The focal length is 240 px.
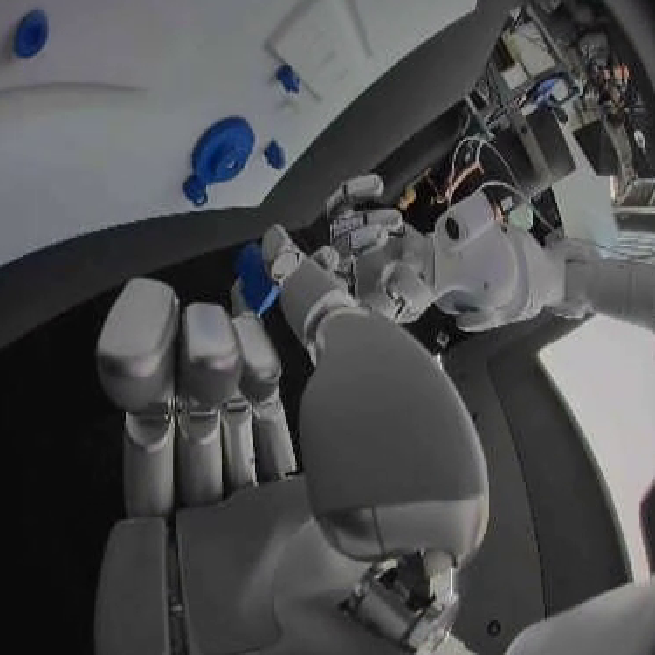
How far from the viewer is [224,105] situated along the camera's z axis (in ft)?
0.461

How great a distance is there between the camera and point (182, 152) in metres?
0.148

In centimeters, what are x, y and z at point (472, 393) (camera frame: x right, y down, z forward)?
(163.0, 56.4, 233.7)

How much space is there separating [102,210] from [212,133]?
0.101 m

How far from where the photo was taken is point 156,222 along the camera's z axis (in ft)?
0.670

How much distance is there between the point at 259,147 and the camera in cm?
22.2

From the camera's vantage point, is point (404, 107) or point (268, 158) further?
point (404, 107)

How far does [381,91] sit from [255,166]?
0.693 ft

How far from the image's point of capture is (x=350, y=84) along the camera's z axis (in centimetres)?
21.5

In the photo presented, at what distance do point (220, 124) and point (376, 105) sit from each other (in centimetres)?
27.5

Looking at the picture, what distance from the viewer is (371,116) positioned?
337 millimetres

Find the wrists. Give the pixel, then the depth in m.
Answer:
[222,147], 0.162 m

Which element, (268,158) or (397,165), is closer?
(268,158)

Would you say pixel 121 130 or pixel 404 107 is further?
pixel 404 107

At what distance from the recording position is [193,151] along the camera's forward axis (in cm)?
15.6

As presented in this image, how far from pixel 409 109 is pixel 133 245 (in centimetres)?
50.8

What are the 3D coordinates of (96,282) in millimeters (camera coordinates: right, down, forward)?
(-256, -46, 181)

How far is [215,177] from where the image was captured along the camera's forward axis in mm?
179
